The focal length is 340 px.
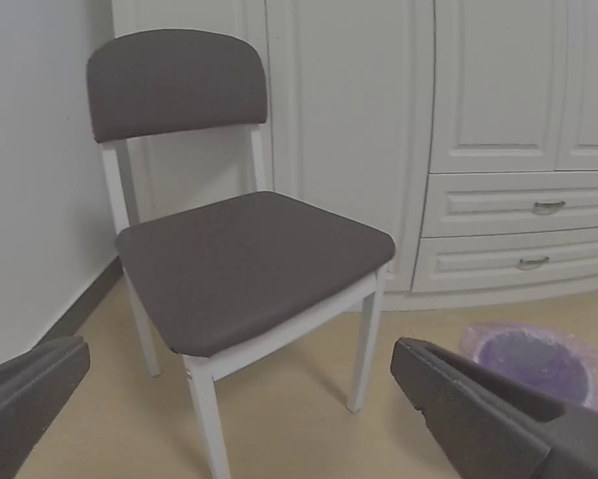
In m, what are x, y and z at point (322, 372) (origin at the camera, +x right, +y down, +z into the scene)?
(0.066, 0.340, 0.856)

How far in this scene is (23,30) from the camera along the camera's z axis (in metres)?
0.552

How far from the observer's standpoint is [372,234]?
1.888ft

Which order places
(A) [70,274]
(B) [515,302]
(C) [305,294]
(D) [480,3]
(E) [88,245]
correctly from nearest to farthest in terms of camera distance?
(C) [305,294], (D) [480,3], (A) [70,274], (E) [88,245], (B) [515,302]

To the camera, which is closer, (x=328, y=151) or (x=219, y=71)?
(x=219, y=71)

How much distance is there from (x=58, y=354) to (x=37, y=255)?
89.1cm

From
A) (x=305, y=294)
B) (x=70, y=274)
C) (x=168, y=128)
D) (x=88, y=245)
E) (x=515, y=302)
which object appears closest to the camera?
(x=305, y=294)

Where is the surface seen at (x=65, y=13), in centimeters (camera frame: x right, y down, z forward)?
(-67.5, -65.0, 69.0)

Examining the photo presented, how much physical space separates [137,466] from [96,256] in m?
0.693

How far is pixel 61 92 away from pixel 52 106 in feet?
0.213

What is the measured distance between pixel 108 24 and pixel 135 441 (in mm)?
1290

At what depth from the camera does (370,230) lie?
588mm

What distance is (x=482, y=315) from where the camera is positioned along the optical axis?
3.365 ft

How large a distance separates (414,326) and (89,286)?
1.019m

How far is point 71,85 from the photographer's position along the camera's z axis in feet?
2.572

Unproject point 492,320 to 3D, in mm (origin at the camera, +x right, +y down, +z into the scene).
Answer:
(601, 263, 1000)

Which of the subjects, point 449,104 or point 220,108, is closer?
point 220,108

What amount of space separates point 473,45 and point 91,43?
113.4 cm

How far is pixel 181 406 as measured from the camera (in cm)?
73.7

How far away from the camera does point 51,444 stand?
1.900 feet

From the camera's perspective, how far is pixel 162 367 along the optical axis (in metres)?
0.838

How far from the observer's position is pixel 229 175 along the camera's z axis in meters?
0.841

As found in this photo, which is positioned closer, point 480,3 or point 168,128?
point 168,128
